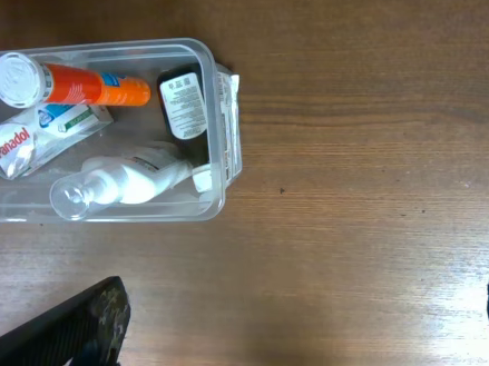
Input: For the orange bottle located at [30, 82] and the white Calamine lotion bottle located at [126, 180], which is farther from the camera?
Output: the white Calamine lotion bottle
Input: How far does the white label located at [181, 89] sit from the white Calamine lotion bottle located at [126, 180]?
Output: 9.4 cm
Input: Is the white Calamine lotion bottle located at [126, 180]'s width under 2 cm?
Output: no
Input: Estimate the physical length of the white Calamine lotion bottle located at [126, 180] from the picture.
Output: 11.6 cm
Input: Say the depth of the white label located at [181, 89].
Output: 31.5 cm
